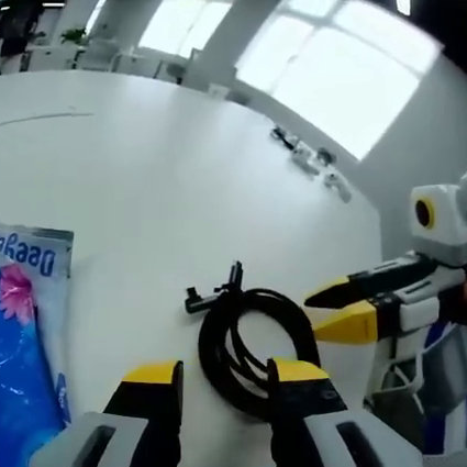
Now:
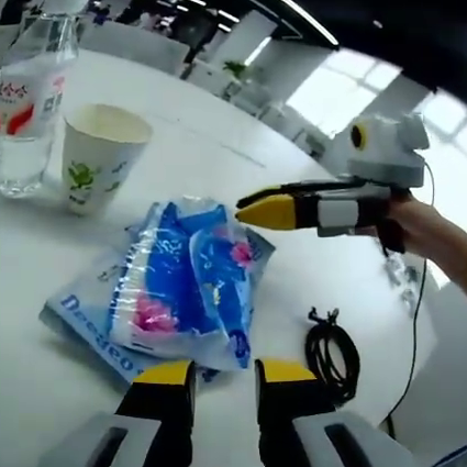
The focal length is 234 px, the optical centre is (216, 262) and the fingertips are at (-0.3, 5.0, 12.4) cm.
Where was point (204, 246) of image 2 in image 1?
out of view
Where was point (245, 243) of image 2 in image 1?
[11, 262]
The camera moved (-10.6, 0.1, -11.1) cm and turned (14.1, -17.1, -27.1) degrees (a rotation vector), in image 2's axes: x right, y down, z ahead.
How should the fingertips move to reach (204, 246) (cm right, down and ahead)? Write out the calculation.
In image 1: out of view, so can't triangulate
Depth by eye ≈ 19.1 cm
Right of the camera = (x - centre x) * depth / focal length = (204 - 216) * 19.1 / 234 = -1.0 cm
Down from the camera = (y - centre y) * depth / focal length = (246 - 262) * 19.1 / 234 = -1.3 cm
From the fingertips = (right, down, depth) - fingertips = (-1.0, -1.3, 19.1) - (-0.3, 5.0, 12.4) = (-0.7, -6.3, 6.7) cm
Between the fingers? no
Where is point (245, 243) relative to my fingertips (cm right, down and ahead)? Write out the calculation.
In image 1: (11, 262)
Lens distortion: too large to triangulate
Depth by eye ≈ 24.1 cm
Right of the camera = (x - centre x) * depth / focal length = (245 - 216) * 24.1 / 234 = 3.0 cm
Down from the camera = (y - centre y) * depth / focal length = (243 - 262) * 24.1 / 234 = -2.0 cm
From the fingertips = (right, down, depth) - fingertips = (3.0, -2.0, 24.1) - (-0.3, 5.0, 12.4) = (3.3, -7.0, 11.7) cm
Between the fingers? no
